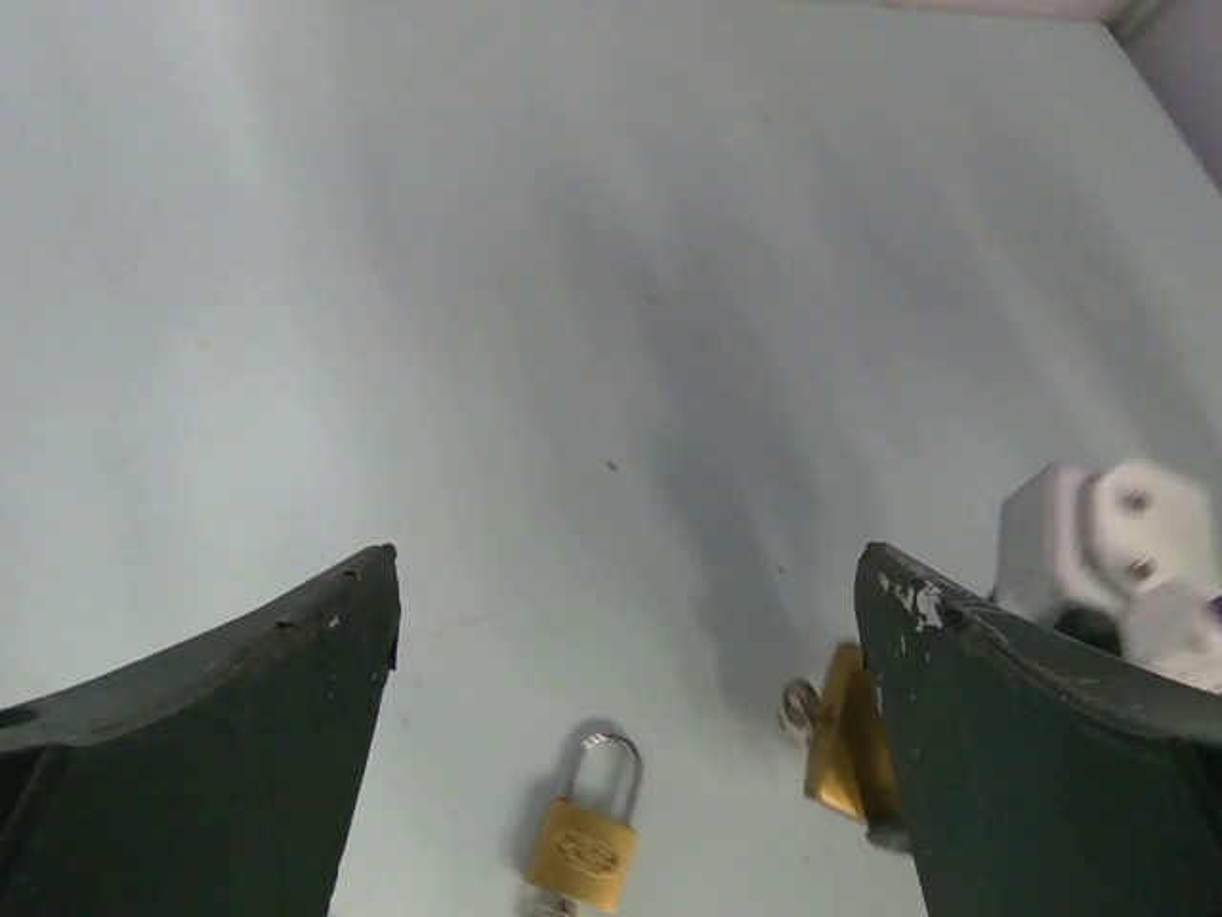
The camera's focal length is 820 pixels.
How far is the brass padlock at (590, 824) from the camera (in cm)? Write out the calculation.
Actual size ≈ 3.6 cm
Opposite edges: (548, 811), (634, 838)
Size in pixels = √((634 − 548)² + (838 − 811)²) = 90 px
Distance = focal length × actual size ÷ size in pixels = 820 × 3.6 ÷ 90 = 32.8 cm
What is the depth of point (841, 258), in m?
0.511
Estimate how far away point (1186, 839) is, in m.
0.060
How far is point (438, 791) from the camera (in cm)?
31.4
